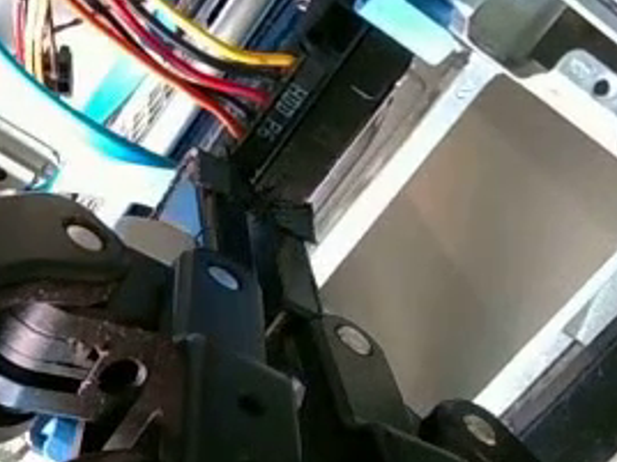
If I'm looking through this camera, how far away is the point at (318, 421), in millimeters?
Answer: It's roughly 114 millimeters from the lens.
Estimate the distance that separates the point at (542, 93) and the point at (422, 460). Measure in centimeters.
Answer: That's roughly 9.3 centimeters.
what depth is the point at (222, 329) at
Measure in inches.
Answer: 4.2 inches or so.
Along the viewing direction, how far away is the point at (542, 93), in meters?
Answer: About 0.173 meters from the camera.
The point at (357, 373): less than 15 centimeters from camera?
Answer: yes
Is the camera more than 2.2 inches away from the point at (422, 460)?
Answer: yes
